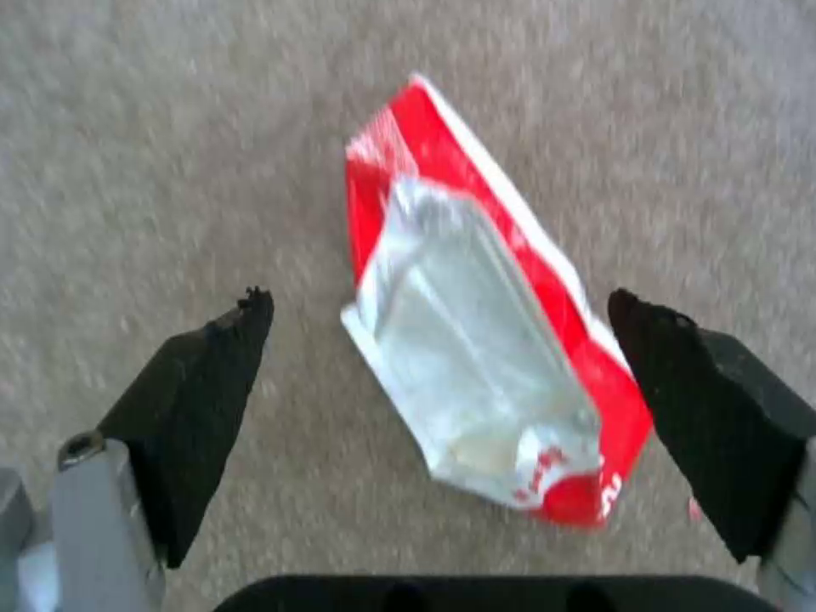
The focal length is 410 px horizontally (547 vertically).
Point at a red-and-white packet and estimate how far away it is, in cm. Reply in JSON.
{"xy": [511, 385], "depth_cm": 14.3}
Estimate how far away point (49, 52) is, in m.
0.168
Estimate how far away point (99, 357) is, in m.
0.154
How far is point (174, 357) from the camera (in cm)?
8.6
